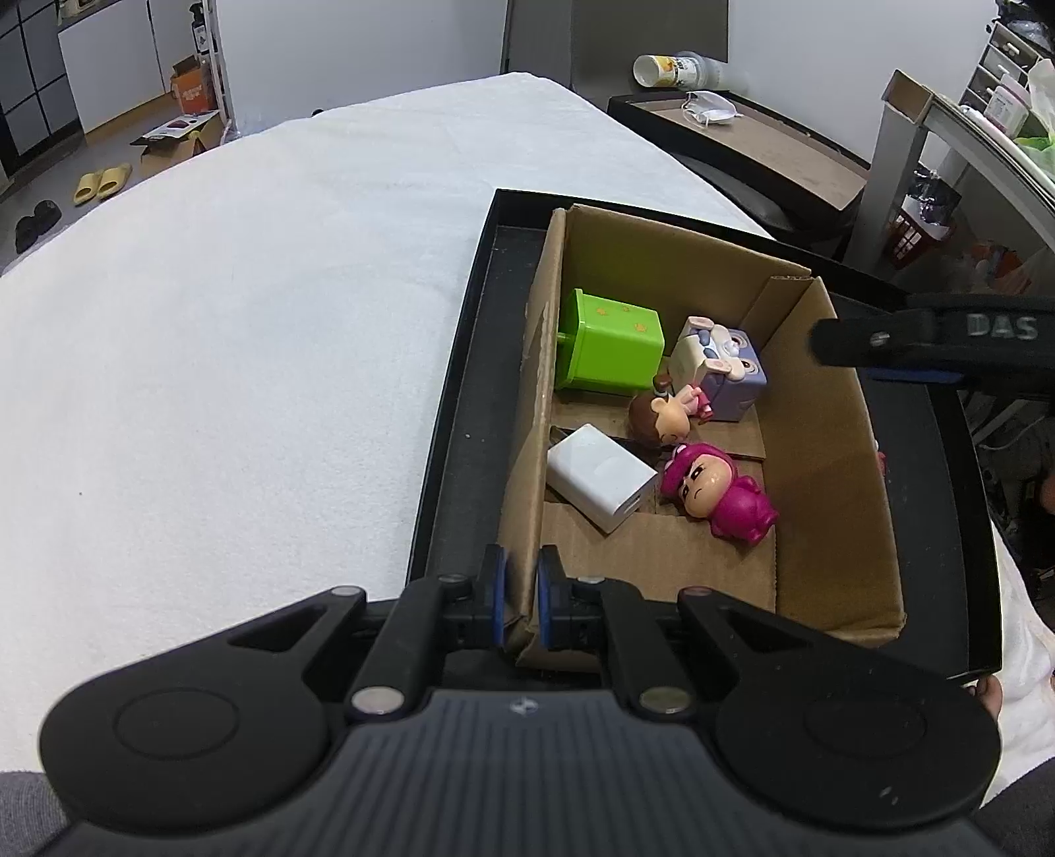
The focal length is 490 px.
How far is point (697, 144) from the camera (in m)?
0.490
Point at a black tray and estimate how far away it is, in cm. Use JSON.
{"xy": [462, 422], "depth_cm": 26.1}
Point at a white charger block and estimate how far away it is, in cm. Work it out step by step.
Pixel: (601, 476)
Edge pixels: (572, 504), (621, 446)
Apparent span = √((621 - 572)² + (504 - 446)²) = 76 px
Real span ≈ 3.7 cm
Depth = focal length · real span / apparent span = 490 · 3.7 / 76 = 23.9 cm
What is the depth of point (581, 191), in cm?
39.9
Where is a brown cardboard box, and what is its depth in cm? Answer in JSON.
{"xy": [825, 422], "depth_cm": 20.6}
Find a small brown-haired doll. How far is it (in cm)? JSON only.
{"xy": [663, 416], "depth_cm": 23.0}
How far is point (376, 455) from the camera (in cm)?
25.0
